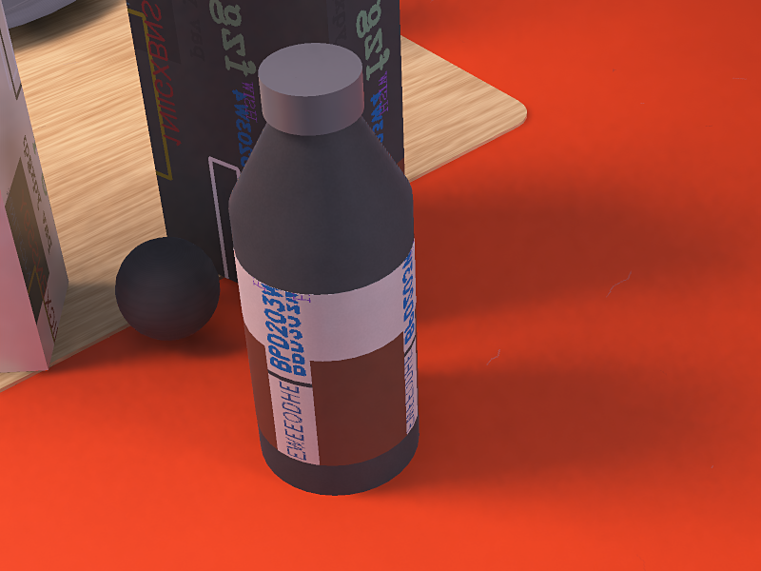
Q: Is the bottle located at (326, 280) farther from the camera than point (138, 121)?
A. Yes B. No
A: B
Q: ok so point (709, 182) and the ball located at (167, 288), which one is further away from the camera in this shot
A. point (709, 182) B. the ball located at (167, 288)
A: A
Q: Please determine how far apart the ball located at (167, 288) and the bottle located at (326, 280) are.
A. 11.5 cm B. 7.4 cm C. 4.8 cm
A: A
